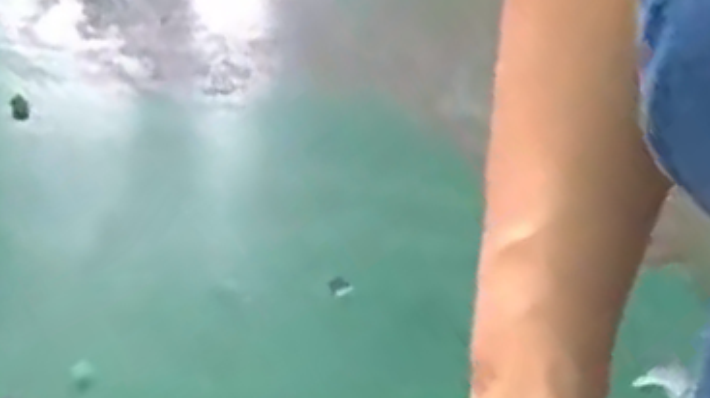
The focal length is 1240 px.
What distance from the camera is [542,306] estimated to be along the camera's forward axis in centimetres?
38.2

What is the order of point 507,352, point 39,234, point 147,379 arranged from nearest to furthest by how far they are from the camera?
point 507,352, point 147,379, point 39,234

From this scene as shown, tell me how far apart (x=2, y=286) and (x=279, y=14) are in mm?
254

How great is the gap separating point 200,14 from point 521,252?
412mm

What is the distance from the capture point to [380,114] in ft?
2.319

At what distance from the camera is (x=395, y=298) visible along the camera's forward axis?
1.974 feet

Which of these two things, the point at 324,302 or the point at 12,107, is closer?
the point at 324,302

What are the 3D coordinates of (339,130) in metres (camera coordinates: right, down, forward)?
(-0.009, -0.038, 0.699)

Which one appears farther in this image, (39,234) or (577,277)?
(39,234)

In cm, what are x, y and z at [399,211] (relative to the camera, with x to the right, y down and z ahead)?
(2.2, 0.6, 64.6)

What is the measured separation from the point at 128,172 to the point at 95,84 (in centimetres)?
6.9

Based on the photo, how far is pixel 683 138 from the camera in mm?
255

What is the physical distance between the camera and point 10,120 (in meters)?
0.666

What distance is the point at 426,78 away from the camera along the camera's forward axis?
72.0 cm

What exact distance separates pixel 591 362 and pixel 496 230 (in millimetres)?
49

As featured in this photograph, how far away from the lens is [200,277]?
0.614 m

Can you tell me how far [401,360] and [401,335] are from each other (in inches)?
0.55

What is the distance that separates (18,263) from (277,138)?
164 millimetres

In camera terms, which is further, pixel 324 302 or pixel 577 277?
pixel 324 302

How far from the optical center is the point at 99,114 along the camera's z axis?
0.691 meters

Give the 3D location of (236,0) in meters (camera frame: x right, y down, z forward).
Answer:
(-0.072, -0.122, 0.760)

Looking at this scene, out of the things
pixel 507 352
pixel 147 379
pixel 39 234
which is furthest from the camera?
pixel 39 234

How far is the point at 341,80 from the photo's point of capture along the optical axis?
721 millimetres
